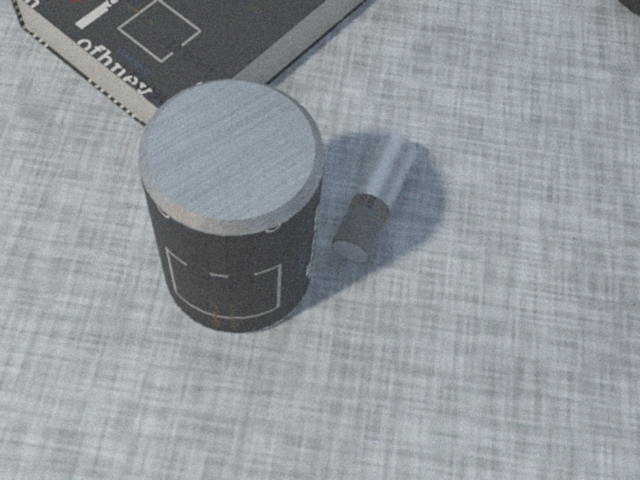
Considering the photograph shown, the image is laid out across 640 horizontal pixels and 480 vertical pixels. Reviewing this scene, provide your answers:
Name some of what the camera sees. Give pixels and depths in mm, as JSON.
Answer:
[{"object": "can", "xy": [233, 201], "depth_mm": 325}]

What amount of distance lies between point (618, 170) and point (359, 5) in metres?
0.182

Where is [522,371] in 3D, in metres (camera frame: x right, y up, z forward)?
(0.099, -0.064, 0.417)

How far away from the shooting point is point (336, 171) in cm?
46.4

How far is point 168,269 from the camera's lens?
382 millimetres

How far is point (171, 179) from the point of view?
32.8cm

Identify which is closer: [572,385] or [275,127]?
[275,127]

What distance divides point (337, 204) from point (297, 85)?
0.081 metres

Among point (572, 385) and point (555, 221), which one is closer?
point (572, 385)

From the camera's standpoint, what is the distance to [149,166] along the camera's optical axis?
33.0 centimetres

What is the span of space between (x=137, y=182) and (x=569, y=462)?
10.17 inches

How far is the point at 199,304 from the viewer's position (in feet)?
1.279

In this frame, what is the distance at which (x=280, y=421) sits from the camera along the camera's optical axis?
0.398 meters

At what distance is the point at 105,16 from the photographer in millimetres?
463

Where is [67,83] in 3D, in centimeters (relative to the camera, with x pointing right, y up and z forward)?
(-14.2, 8.8, 48.1)

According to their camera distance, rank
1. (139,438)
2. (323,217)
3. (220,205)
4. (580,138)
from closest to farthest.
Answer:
(220,205) → (139,438) → (323,217) → (580,138)

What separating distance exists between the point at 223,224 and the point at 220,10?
192 millimetres

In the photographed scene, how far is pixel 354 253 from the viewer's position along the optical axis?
0.429 metres
